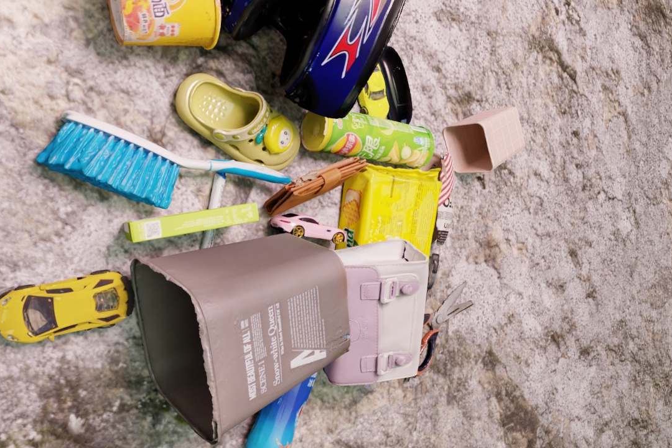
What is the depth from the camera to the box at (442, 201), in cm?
98.9
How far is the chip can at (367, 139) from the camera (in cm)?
88.9
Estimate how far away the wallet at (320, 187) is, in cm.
82.1
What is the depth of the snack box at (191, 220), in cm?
72.3
